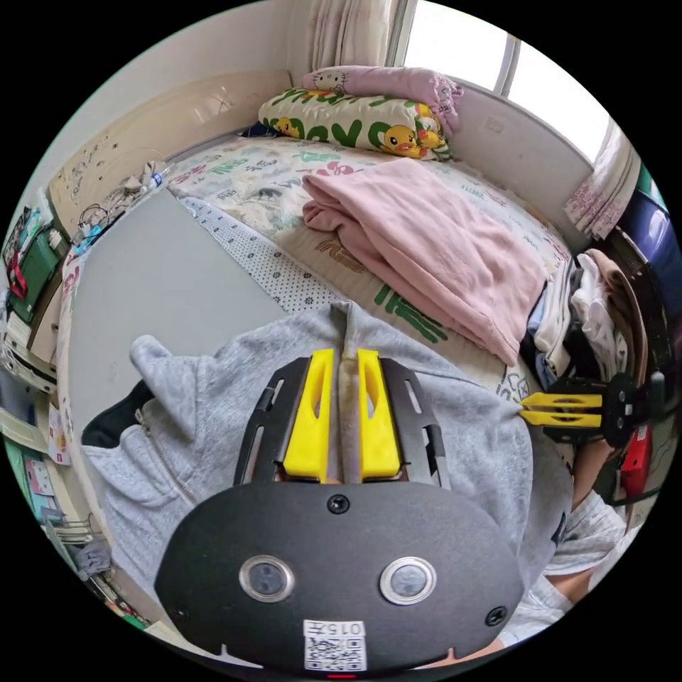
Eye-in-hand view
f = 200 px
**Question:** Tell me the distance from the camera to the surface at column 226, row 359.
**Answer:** About 0.210 metres from the camera.

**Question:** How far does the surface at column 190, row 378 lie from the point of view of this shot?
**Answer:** The camera is 0.183 metres from the surface at column 190, row 378.

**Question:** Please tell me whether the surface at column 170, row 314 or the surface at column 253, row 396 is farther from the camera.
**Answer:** It would be the surface at column 170, row 314.

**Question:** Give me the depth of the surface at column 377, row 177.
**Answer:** 0.339 metres or so.

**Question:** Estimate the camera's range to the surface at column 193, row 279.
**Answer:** Close to 0.296 metres.

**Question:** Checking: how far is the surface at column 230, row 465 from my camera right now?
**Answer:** Depth: 0.179 metres.

